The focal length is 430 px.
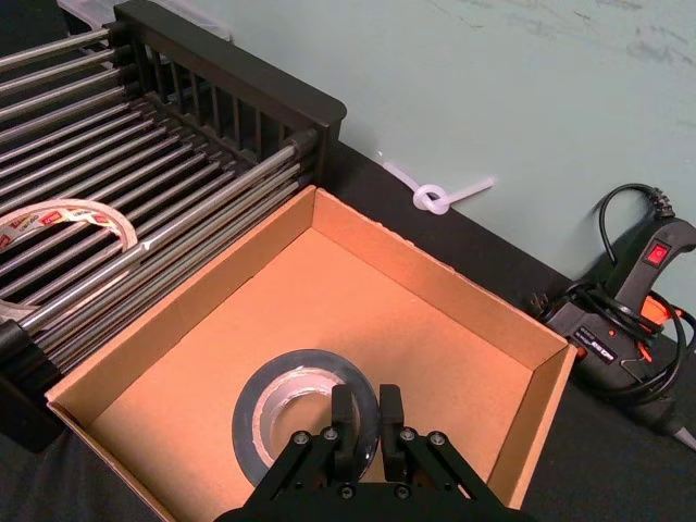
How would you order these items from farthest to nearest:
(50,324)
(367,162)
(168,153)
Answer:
(367,162) > (168,153) > (50,324)

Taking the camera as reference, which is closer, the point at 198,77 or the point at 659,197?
the point at 659,197

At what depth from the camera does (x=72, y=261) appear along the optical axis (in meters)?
0.278

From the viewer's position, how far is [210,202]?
8.87 inches

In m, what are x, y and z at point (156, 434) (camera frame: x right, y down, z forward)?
(-0.103, 0.089, 0.225)

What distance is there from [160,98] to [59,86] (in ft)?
0.253

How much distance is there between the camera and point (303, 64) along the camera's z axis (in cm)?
37.8

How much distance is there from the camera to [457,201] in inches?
14.19

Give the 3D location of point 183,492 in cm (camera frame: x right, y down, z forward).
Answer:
(-8.3, 11.2, 21.1)

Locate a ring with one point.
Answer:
[69,223]

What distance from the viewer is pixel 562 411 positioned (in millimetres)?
266

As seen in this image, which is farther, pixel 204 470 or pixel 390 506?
pixel 204 470

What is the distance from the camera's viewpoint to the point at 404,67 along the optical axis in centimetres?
31.8

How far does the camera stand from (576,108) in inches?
10.28

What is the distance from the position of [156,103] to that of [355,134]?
0.177m

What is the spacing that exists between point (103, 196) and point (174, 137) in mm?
82

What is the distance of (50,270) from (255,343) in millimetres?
136

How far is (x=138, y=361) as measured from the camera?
9.15 inches
